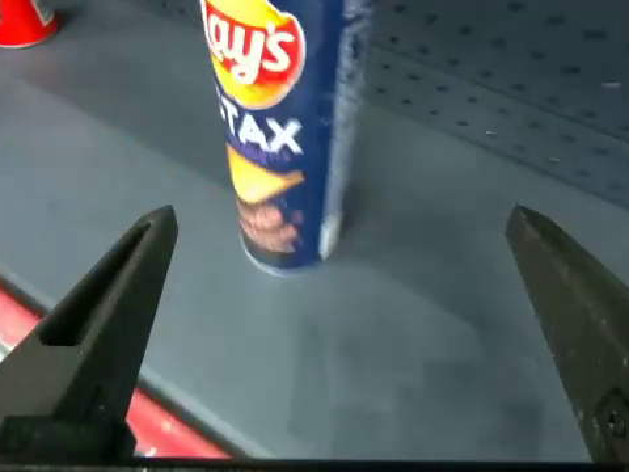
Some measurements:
The spot at [574, 67] appears at a camera distance of 294 millimetres.
The spot at [574, 67] and the spot at [261, 352] are 279 millimetres apart.
The spot at [371, 438] has a depth from the camera of 234 millimetres.
The camera sees the spot at [471, 306] at a depth of 284 millimetres.
In camera coordinates, the spot at [261, 352] has a depth of 257 millimetres.
The camera is separated from the spot at [438, 332] by 272 millimetres.
The image puts the spot at [222, 328] at a depth of 263 millimetres.
